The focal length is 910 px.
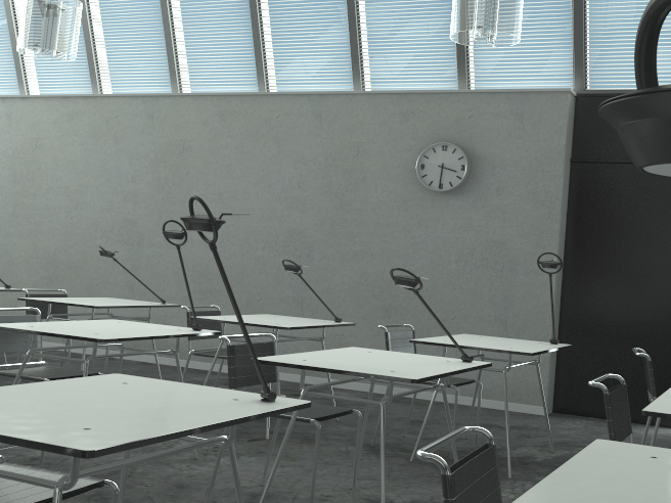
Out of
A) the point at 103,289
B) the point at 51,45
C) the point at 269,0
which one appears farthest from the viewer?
the point at 103,289

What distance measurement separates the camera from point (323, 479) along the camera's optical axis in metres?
4.47

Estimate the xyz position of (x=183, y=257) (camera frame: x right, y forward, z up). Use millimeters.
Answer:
(-1393, 8488, -47)

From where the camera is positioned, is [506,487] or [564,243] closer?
[506,487]

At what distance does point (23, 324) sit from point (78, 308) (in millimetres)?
4756

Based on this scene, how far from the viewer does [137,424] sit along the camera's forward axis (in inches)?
82.6

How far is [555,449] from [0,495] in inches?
155

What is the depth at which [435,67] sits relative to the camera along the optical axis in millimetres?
7657

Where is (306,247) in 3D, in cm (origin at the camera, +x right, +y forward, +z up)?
(-25, 791, 3)

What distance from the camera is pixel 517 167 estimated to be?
279 inches

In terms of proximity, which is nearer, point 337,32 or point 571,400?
point 571,400

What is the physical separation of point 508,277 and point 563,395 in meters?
1.01

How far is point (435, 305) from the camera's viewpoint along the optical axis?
289 inches

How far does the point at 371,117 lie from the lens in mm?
7709

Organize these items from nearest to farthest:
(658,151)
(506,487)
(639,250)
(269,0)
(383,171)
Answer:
(658,151) < (506,487) < (639,250) < (383,171) < (269,0)

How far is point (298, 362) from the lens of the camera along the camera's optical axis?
11.6 ft

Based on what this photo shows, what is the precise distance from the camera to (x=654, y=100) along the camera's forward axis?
0.40 m

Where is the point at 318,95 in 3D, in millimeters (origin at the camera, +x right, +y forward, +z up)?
(-149, 7967, 1376)

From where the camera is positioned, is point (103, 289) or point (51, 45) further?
point (103, 289)

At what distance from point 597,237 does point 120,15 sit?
5143 mm

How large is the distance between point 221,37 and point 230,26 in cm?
15

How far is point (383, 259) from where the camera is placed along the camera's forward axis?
7567mm

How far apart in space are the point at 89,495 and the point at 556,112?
460 cm
